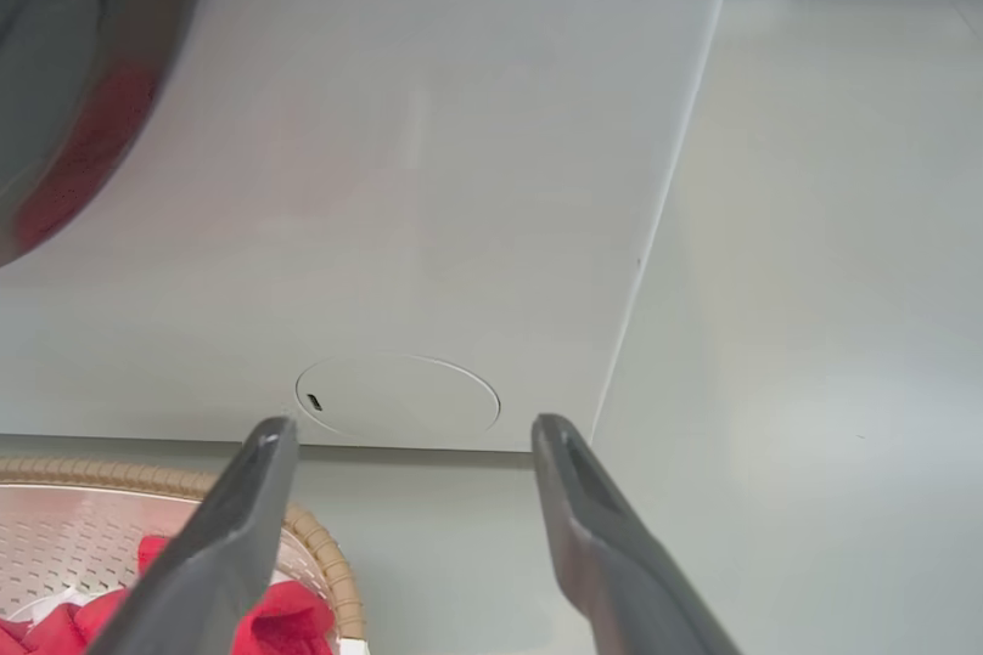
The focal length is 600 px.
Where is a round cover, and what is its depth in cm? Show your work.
Position in the image: (397, 401)
Edge pixels: (294, 396), (500, 403)
Size in pixels = √((500 − 294)² + (403 − 396)²) = 206 px
True size ≈ 11.2 cm
Distance from the camera = focal length × true size / size in pixels = 600 × 11.2 / 206 = 32.6 cm
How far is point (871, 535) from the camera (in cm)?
34.4
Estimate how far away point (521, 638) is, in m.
0.332
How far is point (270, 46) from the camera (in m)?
0.168
